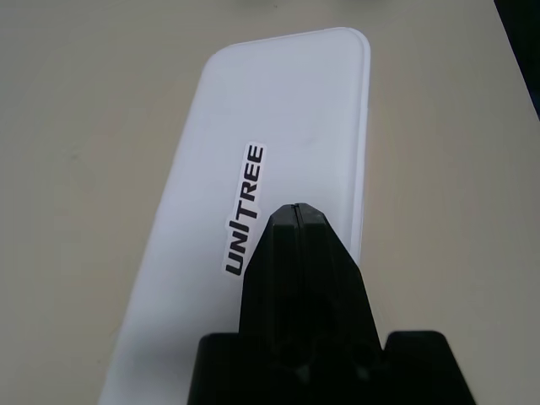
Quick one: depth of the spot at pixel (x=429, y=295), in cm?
12.8 cm
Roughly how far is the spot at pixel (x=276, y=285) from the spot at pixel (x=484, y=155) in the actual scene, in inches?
5.0 in
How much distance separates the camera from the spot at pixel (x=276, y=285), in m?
0.076 m
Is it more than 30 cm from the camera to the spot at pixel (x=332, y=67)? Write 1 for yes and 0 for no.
0
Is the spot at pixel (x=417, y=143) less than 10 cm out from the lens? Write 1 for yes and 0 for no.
0
